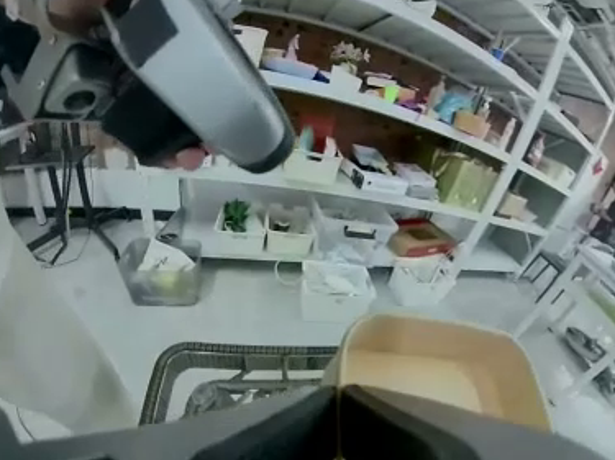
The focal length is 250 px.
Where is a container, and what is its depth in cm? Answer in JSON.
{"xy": [320, 306], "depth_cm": 119.0}
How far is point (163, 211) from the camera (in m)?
1.580
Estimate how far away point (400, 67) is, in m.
1.373
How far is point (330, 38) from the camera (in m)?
1.181
